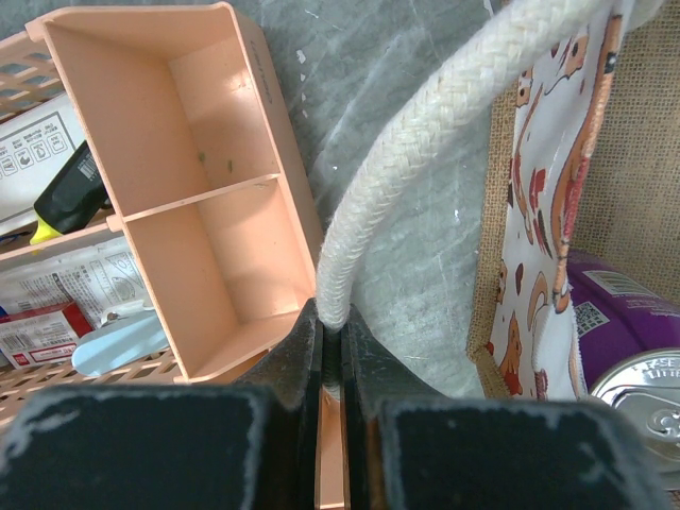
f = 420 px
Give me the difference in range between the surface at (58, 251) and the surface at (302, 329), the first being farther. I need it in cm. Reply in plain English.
14.3 cm behind.

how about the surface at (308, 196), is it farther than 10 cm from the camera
yes

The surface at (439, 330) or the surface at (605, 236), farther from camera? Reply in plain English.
The surface at (439, 330) is more distant.

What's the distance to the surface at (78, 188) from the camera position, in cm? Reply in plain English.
Approximately 21.6 cm.

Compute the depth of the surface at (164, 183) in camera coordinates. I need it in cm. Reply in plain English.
It's about 21.2 cm away.

